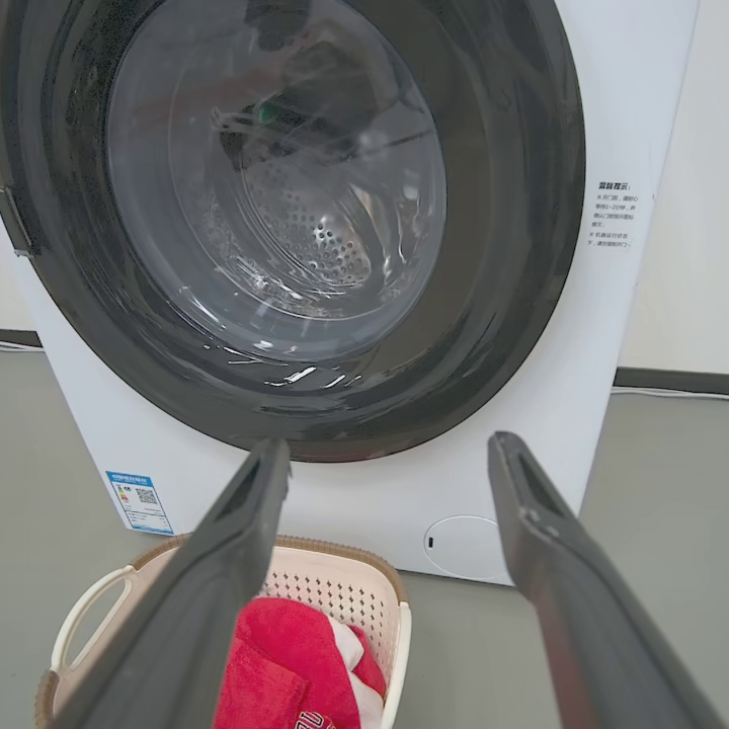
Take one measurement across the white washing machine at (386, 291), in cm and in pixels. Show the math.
True span ≈ 64.0 cm
Edge pixels: (23, 291), (633, 291)
Apparent span = 633 - 23 = 610 px
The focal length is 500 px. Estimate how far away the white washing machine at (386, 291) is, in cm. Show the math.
Distance from the camera = focal length × true span / apparent span = 500 × 64.0 / 610 = 52.5 cm
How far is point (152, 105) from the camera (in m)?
0.439
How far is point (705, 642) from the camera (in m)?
0.607
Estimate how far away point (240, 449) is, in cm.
57.5
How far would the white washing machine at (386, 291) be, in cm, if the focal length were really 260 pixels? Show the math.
Distance from the camera = focal length × true span / apparent span = 260 × 64.0 / 610 = 27.3 cm
